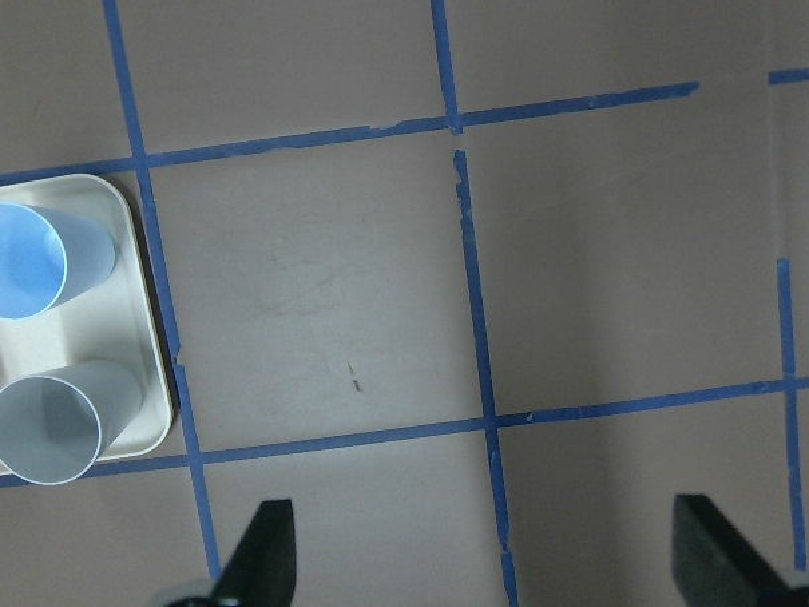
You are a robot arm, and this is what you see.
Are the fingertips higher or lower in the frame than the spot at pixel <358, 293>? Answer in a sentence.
The fingertips are lower in the frame.
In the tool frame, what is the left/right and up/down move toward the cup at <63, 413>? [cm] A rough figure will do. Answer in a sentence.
The alignment correction needed for the cup at <63, 413> in the gripper's frame is 29cm to the left and 7cm down.
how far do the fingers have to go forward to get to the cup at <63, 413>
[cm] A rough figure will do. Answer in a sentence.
The fingertips would draw level with the cup at <63, 413> after a forward move of 30cm.
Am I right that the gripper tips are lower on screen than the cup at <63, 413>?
Yes.
